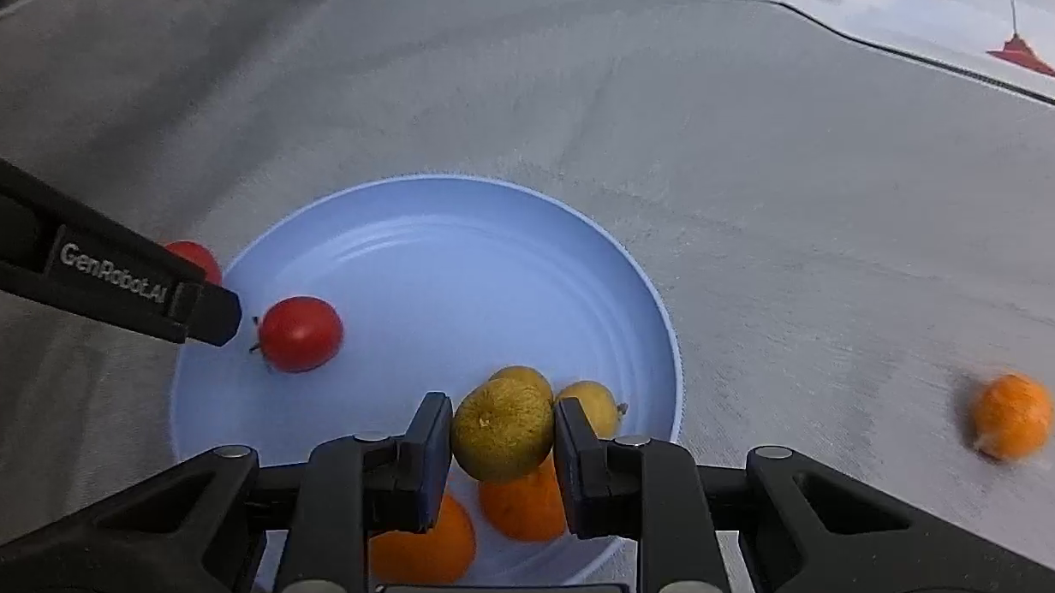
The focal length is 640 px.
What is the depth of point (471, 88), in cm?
37.4
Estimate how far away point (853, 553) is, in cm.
6.0
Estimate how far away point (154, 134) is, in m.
0.327
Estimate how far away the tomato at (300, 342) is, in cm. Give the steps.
Actual size ≈ 3.1 cm
Endpoints: (300, 296), (300, 372)
Apparent size = 372 − 296 = 76 px
Distance from the camera = focal length × actual size ÷ apparent size = 640 × 3.1 ÷ 76 = 26.1 cm
